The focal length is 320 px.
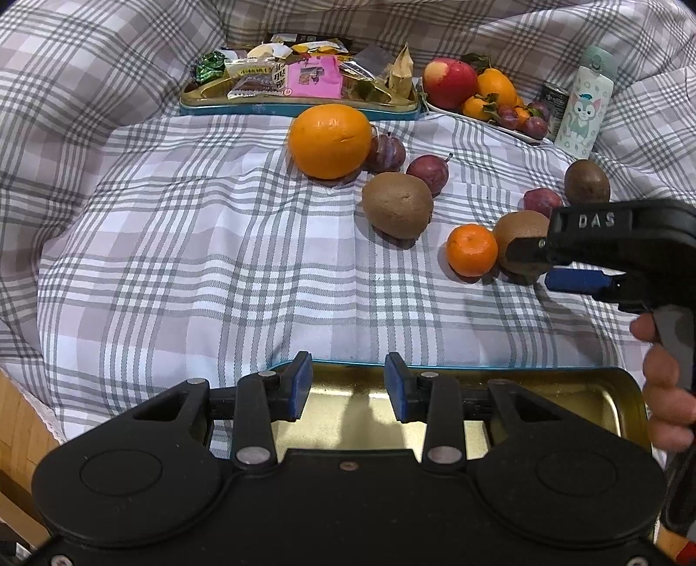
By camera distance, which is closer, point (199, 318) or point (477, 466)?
point (477, 466)

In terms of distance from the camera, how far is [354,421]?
0.193 meters

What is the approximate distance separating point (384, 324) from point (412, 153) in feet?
0.648

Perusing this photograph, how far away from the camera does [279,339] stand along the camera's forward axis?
0.194 meters

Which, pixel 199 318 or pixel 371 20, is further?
pixel 371 20

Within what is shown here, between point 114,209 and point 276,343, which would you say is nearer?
point 276,343

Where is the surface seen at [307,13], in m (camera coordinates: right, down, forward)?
(-0.067, -0.417, 0.368)

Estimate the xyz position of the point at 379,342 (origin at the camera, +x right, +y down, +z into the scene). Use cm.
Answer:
(1.8, 3.7, 20.2)

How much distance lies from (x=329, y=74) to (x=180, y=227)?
0.830 feet

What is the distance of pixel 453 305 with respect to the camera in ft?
0.730

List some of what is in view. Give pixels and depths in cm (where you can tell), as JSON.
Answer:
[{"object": "kiwi", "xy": [518, 231]}, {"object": "checked cloth", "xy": [174, 261], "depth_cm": 21.9}, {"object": "gold tray", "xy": [600, 401], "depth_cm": 20.6}, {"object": "mandarin", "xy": [472, 249], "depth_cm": 21.9}]

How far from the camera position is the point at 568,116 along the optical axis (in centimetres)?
37.1

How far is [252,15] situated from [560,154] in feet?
1.700

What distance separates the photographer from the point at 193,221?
0.240 meters

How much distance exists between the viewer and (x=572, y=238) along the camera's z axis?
0.126 m

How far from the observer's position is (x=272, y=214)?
0.251m

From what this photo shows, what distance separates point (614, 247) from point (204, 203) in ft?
0.933

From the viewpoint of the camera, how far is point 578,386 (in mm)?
210
